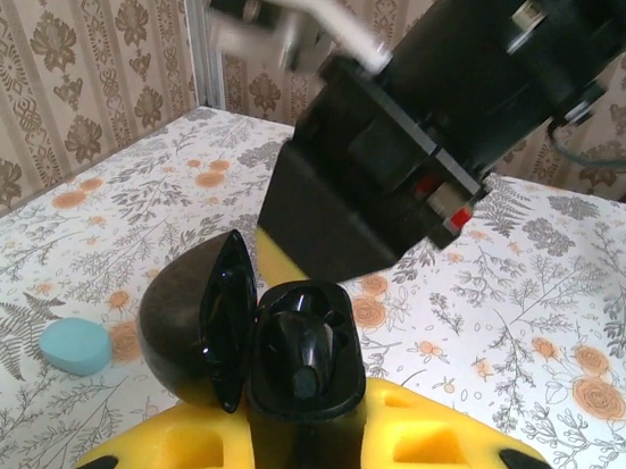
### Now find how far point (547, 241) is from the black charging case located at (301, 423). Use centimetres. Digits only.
54.2

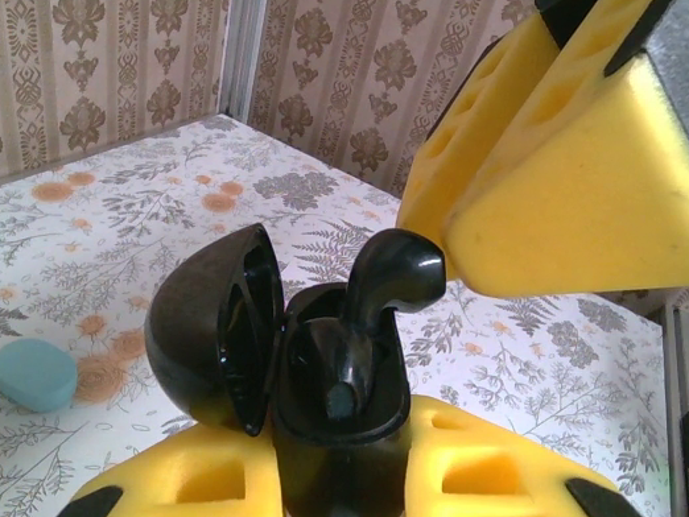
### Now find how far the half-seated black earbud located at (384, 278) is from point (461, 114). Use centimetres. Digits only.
5.7

